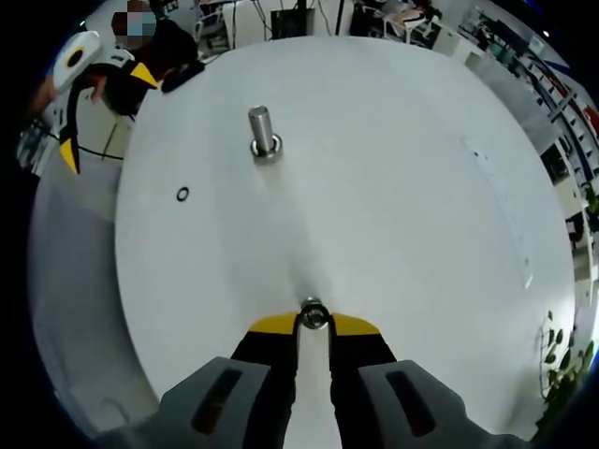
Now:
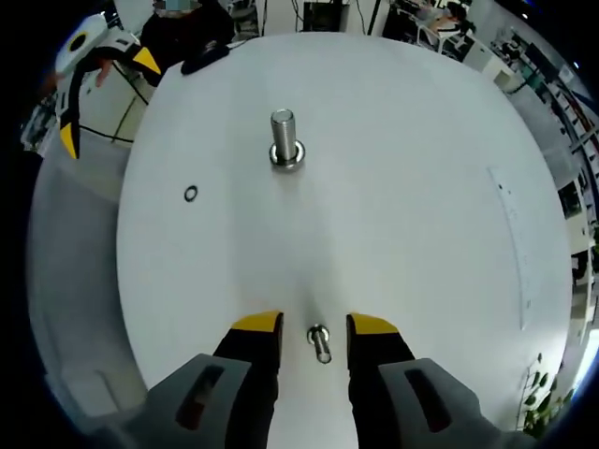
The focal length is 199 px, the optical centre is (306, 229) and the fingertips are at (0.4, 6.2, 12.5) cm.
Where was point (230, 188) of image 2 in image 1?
[218, 184]
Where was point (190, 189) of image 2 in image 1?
[182, 190]
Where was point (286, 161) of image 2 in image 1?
[266, 152]
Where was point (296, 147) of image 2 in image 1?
[273, 139]
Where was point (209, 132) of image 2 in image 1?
[194, 138]
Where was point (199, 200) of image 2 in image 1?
[190, 200]
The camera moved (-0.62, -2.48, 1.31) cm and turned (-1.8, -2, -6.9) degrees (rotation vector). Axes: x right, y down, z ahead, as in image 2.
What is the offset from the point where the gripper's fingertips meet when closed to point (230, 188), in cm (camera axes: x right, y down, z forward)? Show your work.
Match in image 1: (218, 184)
Lens distortion: too large to triangulate
Depth by eye ~ 18.9 cm
Right of the camera ~ -7.6 cm
Down from the camera ~ -4.2 cm
Offset = (right, down, depth) - fingertips = (-7.6, -4.2, 18.9) - (0.4, 6.2, 12.5) = (-8.0, -10.4, 6.4) cm
Would closing now pinch that exact spot? no
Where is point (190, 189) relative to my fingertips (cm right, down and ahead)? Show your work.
Match in image 1: (182, 190)
Lens distortion: too large to triangulate
Depth by eye ~ 18.9 cm
Right of the camera ~ -12.7 cm
Down from the camera ~ -4.4 cm
Offset = (right, down, depth) - fingertips = (-12.7, -4.4, 18.9) - (0.4, 6.2, 12.5) = (-13.1, -10.6, 6.4) cm
Would closing now pinch that exact spot? no
